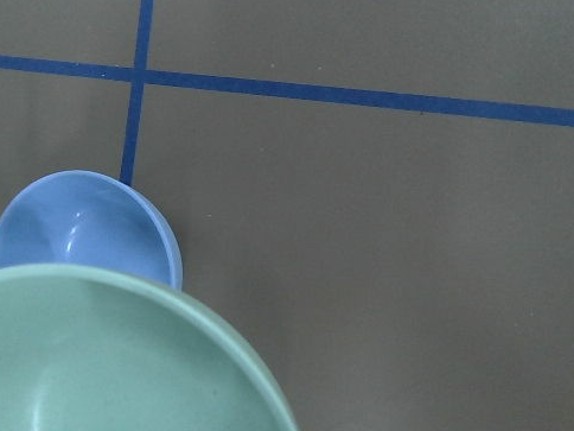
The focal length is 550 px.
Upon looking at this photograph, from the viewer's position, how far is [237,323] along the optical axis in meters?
0.377

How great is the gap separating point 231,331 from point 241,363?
12mm

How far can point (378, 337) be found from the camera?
1.170ft

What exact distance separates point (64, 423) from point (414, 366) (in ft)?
0.750

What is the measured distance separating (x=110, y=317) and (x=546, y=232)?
0.261 m

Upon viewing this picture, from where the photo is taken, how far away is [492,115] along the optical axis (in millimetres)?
336

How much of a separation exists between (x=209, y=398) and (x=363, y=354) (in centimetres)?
19.1

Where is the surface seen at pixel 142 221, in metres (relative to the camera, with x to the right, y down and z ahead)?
(-0.101, 0.004, 0.378)

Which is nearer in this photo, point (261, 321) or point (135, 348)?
point (135, 348)

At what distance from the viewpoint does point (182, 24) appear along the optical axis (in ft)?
1.237

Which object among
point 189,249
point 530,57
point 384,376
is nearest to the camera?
point 530,57

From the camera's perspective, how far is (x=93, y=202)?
373mm

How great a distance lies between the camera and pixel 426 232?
34.7 cm

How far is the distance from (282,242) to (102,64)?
186 millimetres

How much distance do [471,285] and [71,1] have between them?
1.125 ft

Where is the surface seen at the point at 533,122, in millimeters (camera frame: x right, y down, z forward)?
(146, -55, 332)

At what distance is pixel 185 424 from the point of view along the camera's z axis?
188 mm

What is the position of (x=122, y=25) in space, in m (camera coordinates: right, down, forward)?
(-0.119, -0.137, 0.387)

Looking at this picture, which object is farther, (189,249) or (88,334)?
(189,249)

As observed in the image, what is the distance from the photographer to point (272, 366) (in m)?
0.373

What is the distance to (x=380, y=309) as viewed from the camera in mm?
356

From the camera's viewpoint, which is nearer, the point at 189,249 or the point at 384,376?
the point at 384,376

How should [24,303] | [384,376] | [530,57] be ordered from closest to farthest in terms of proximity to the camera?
[24,303] → [530,57] → [384,376]
